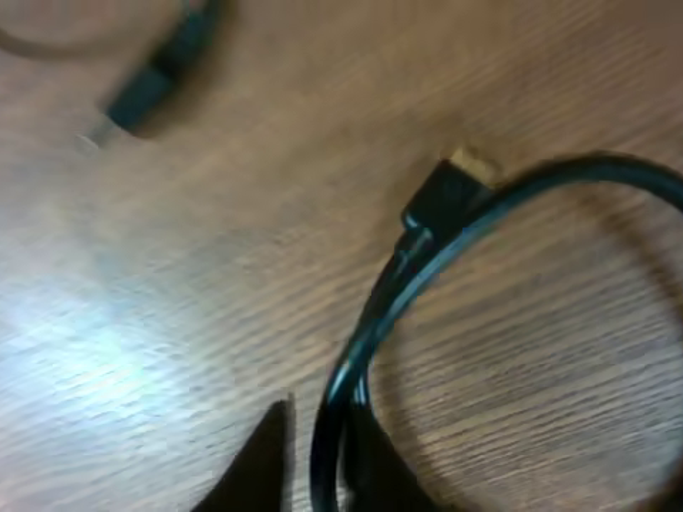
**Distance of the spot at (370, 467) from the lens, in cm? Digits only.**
6.6

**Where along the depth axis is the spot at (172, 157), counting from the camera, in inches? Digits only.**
6.0

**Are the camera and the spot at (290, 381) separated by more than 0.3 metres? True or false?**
false

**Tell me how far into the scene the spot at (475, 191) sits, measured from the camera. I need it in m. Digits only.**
0.134

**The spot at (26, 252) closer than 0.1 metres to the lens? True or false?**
false

